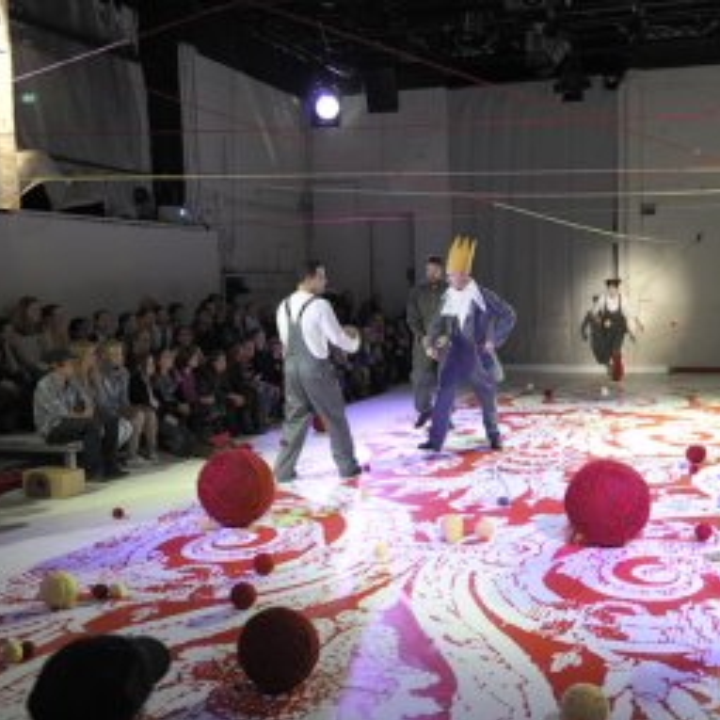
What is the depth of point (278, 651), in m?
3.60
